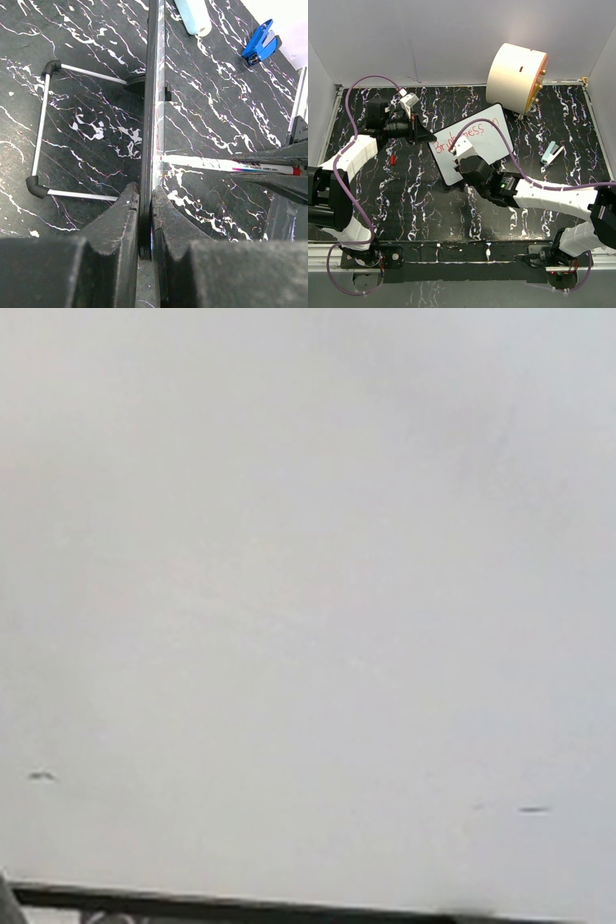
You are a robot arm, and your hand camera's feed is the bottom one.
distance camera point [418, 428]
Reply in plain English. It's about 20.3cm away.
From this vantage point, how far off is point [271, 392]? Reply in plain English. The depth is 19.3cm.
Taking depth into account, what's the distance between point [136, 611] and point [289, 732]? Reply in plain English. ~3.9cm
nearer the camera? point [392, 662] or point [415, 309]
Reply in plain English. Point [415, 309], it seems.
